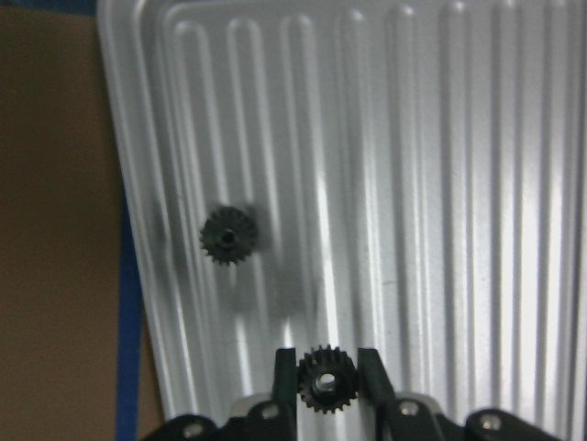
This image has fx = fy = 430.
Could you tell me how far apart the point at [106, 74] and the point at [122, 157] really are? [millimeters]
30 millimeters
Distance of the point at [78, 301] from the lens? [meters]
0.18 meters.
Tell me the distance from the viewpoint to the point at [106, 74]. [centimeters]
15 centimeters, roughly.
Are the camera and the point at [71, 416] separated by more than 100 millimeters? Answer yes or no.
Yes
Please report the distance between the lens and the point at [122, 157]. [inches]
Estimated at 6 inches.
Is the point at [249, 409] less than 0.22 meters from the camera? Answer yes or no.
Yes
